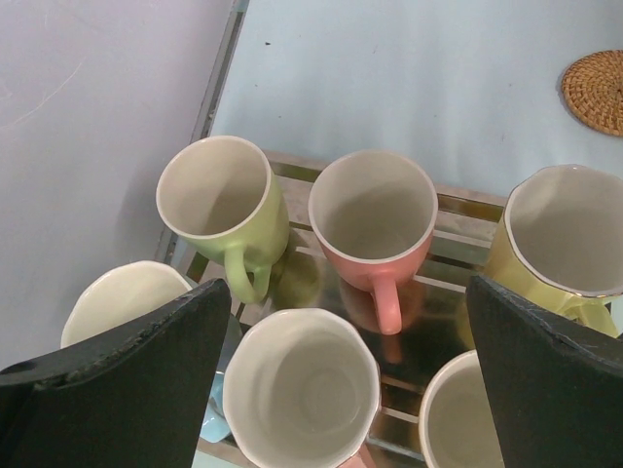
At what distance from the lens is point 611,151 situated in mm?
356

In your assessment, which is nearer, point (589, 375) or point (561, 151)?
point (589, 375)

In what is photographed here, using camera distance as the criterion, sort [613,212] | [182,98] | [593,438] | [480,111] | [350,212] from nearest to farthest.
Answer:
[593,438], [613,212], [350,212], [480,111], [182,98]

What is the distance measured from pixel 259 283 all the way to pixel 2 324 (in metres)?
0.17

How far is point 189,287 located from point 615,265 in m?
0.25

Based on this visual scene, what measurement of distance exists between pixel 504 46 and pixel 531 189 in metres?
0.26

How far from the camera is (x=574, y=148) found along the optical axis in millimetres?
364

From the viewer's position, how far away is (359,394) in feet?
1.00

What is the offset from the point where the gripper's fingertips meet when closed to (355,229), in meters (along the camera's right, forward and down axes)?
(0.024, 0.193, -0.023)

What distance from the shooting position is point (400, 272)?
264mm

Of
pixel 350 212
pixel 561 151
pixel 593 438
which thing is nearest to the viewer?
pixel 593 438

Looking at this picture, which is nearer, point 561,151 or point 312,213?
point 312,213

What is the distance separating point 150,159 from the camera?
43.8 centimetres

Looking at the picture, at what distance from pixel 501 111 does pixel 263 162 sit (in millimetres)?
252

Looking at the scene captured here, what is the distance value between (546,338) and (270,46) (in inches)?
18.85

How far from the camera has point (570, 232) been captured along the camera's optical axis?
0.26 meters

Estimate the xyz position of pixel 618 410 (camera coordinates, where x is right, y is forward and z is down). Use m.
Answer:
(0.048, 0.061, 0.028)

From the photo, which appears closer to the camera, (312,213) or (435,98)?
(312,213)

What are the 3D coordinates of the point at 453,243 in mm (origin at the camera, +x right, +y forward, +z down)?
(121, 349, 8)

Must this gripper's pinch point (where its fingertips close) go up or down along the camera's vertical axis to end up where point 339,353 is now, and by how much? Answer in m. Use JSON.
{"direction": "down", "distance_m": 0.064}

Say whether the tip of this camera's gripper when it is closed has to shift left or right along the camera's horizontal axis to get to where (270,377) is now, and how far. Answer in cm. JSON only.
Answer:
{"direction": "left", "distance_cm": 3.8}

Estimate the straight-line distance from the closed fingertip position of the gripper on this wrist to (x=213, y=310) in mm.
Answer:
45

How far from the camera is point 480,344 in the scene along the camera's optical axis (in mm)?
132

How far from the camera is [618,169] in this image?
34.8cm

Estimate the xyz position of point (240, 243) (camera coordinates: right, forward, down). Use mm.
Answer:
(-46, 286, 6)

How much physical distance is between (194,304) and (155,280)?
16.1cm

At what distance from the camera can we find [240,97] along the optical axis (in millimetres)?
464
